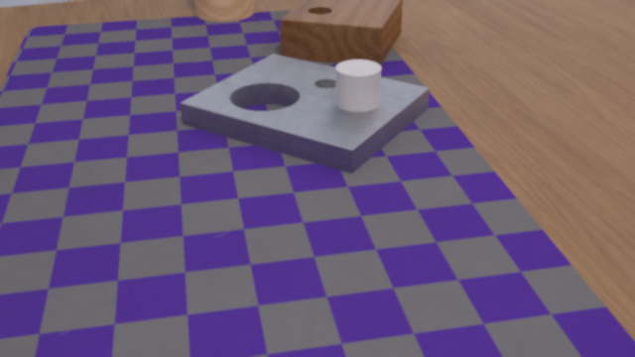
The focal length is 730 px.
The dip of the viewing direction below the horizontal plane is 30°.
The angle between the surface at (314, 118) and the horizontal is 0°.
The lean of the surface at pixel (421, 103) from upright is 0°.
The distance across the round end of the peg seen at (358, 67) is 23 millimeters.
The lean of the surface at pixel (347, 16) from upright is 90°.
